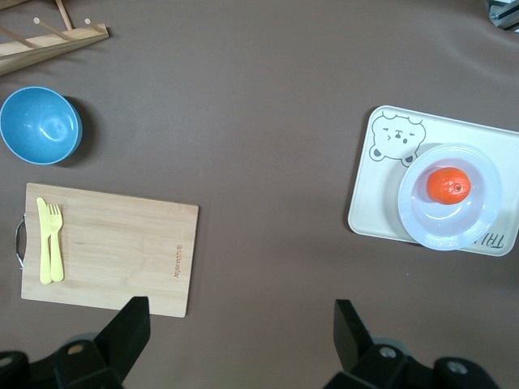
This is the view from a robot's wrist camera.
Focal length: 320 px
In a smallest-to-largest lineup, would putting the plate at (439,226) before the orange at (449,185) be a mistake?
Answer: Yes
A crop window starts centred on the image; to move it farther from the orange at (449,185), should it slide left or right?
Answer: Left
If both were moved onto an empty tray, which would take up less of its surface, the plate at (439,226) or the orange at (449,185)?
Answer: The orange
